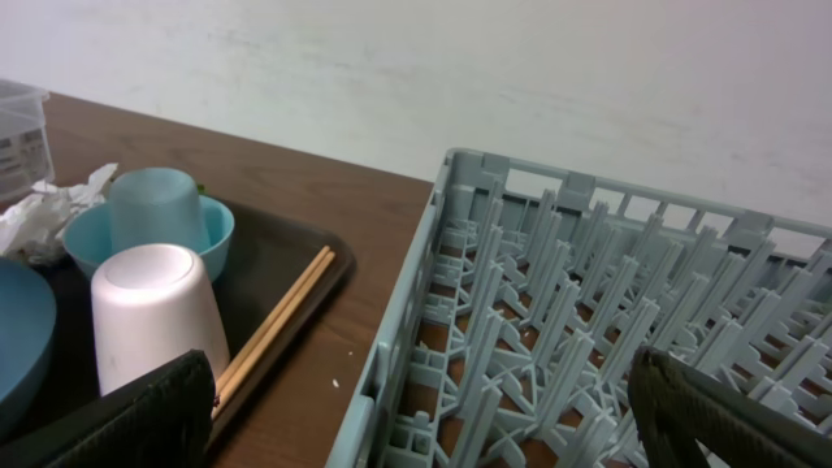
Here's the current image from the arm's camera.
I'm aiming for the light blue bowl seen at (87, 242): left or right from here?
left
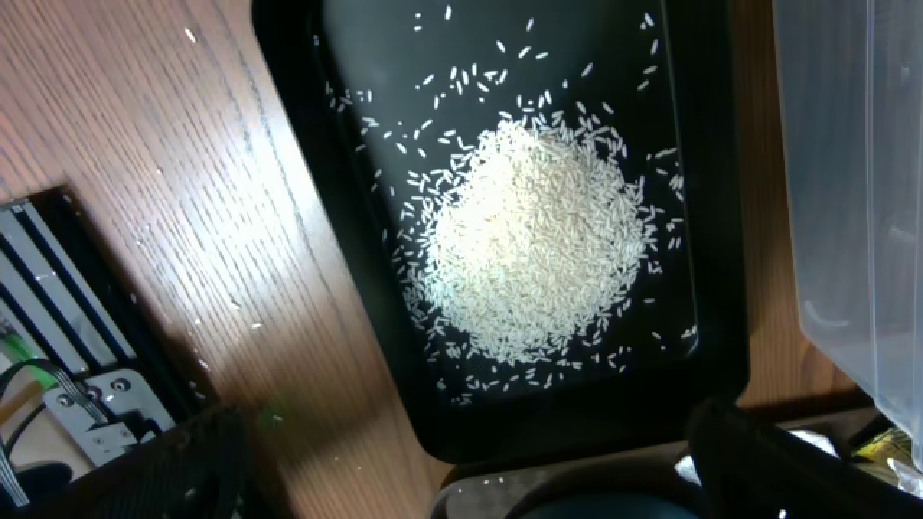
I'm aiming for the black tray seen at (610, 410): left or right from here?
right
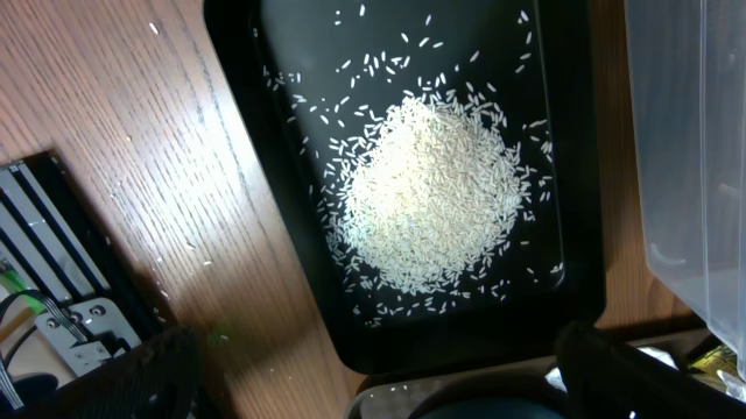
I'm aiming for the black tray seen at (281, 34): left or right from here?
left
